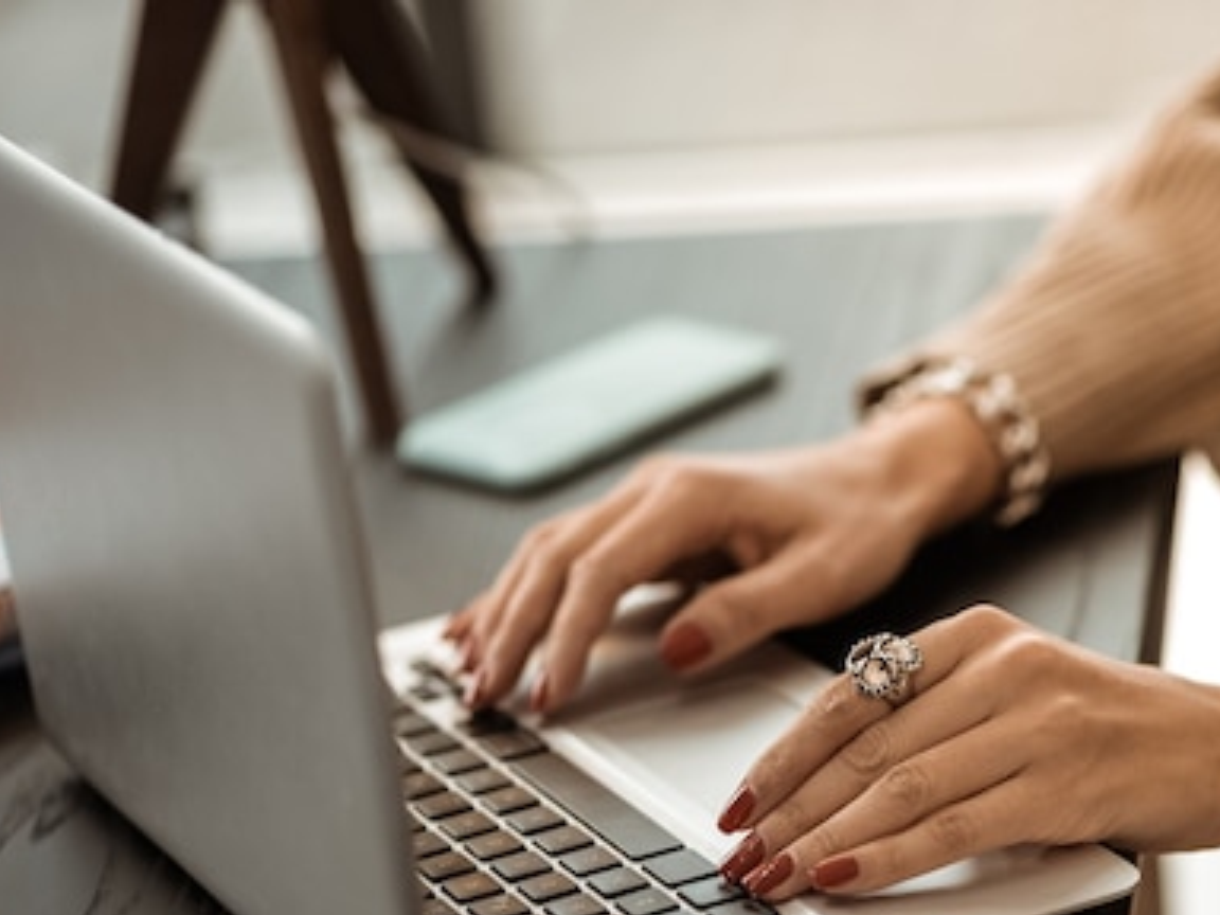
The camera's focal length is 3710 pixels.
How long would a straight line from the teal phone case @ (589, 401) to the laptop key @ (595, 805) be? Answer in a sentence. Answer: The distance of the teal phone case @ (589, 401) from the laptop key @ (595, 805) is about 0.38 m.
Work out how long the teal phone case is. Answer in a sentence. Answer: The estimated length of the teal phone case is 0.14 m.
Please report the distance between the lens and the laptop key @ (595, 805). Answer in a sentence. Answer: The distance between the camera and the laptop key @ (595, 805) comes out to 1.04 m.
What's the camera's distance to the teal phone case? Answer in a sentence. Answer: Looking through the camera, the teal phone case is about 1.39 m away.
